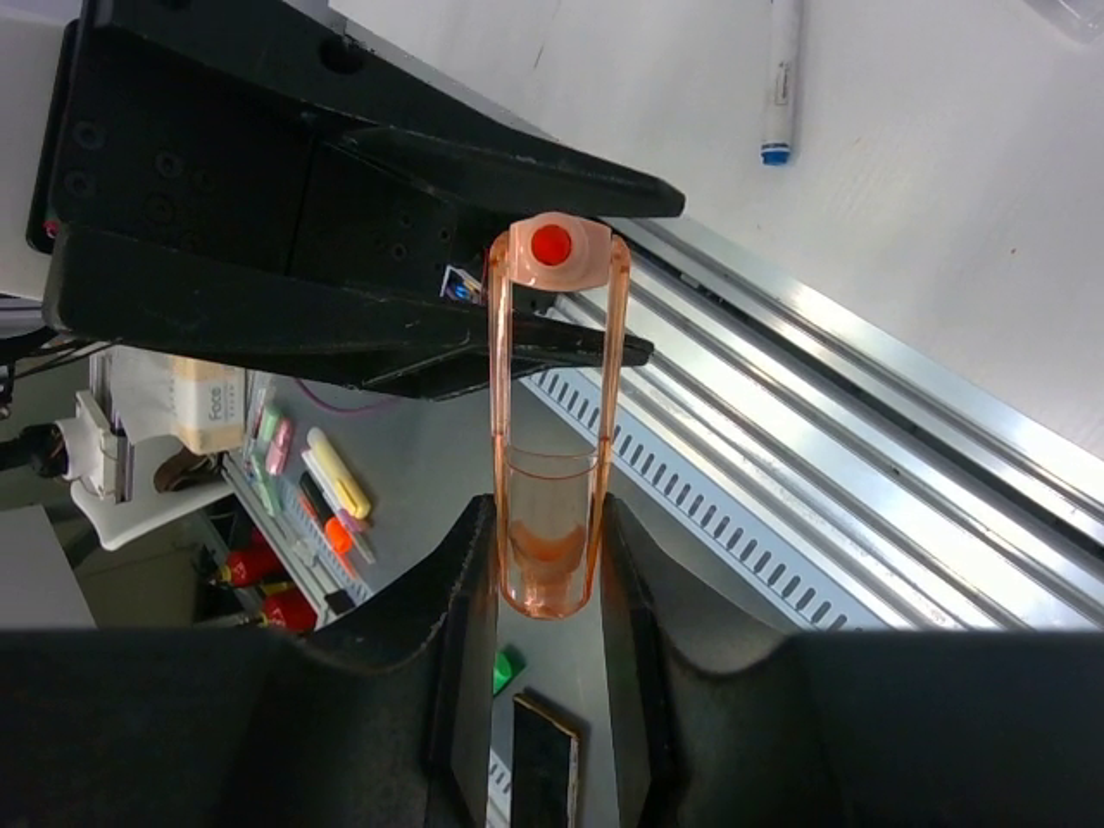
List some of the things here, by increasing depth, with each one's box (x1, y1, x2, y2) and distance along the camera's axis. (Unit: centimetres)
- clear plastic container: [500, 447, 597, 618], 14.4 cm
- white marker: [761, 0, 802, 166], 35.7 cm
- yellow highlighter: [307, 428, 371, 519], 69.1 cm
- orange marker: [298, 473, 354, 557], 76.4 cm
- green plastic object: [257, 404, 283, 443], 79.5 cm
- pink highlighter: [266, 417, 293, 476], 79.6 cm
- beige box: [171, 355, 245, 454], 82.2 cm
- green plastic object: [254, 457, 283, 518], 84.1 cm
- red bottle: [214, 540, 285, 588], 213.7 cm

